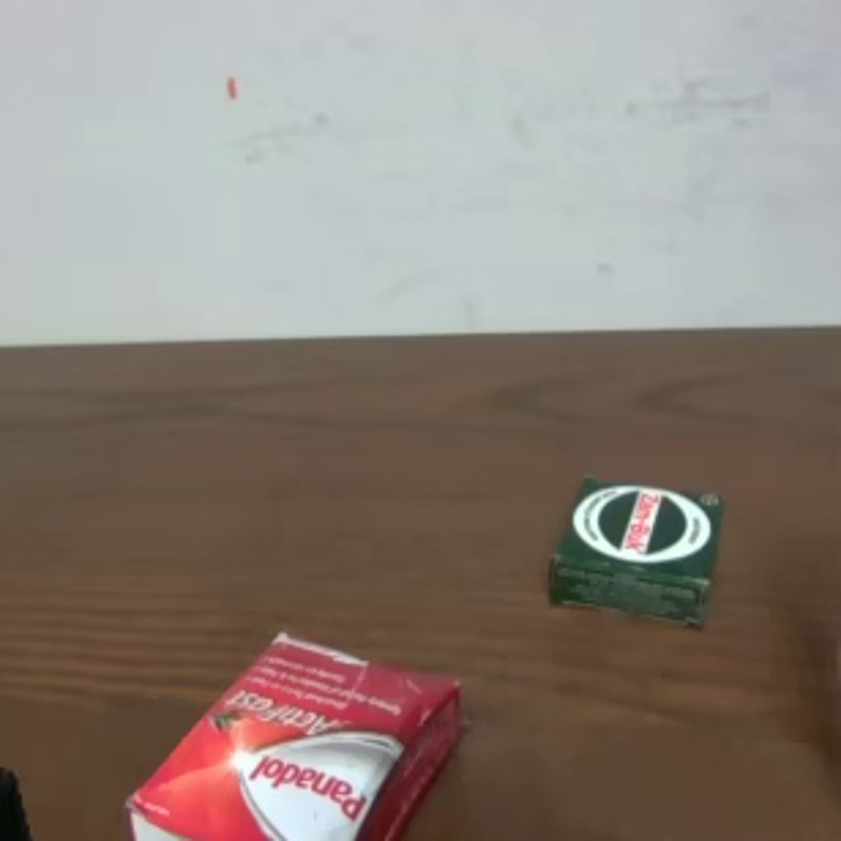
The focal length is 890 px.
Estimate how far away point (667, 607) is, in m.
0.351
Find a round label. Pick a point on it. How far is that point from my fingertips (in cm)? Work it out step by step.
Where the fingertips would meet: pixel (419, 807), depth: about 9.5 cm
Round label: pixel (643, 522), depth: about 36.9 cm
Forward = object depth - fingertip depth = 36.9 - 9.5 = 27.4 cm
Right of the fingertips: about 9.0 cm
Down from the fingertips: about -2.2 cm
Total distance = sqrt(forward^2 + right^2 + down^2) = sqrt(27.4^2 + 9.0^2 + (-2.2)^2) = 28.9 cm
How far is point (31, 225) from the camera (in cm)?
61.6
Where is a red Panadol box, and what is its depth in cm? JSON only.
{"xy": [271, 809], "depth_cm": 25.2}
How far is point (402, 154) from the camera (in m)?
0.558
